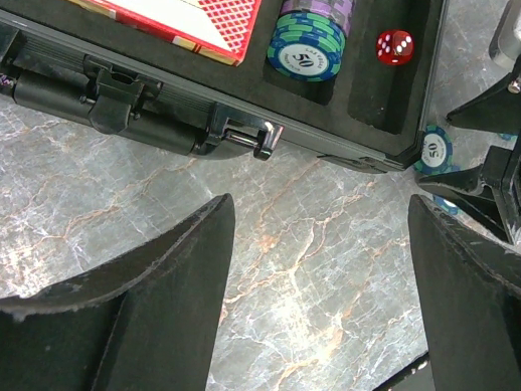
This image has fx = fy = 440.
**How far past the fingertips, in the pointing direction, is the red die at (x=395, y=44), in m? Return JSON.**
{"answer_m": 0.141}

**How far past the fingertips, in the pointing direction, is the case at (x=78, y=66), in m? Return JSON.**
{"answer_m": 0.075}

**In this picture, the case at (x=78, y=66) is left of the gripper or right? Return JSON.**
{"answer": "left"}

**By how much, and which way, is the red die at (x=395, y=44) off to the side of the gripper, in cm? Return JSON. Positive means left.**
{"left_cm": -4.6}

